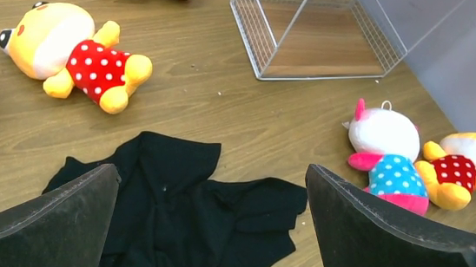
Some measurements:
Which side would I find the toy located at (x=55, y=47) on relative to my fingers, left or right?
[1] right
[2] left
2
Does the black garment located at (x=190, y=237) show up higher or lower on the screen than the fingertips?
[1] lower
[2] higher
1
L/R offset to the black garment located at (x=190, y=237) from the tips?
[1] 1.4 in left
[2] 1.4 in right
1
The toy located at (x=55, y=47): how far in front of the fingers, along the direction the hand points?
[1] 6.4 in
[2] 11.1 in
2
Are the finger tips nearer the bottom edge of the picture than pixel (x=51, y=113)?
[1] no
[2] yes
2
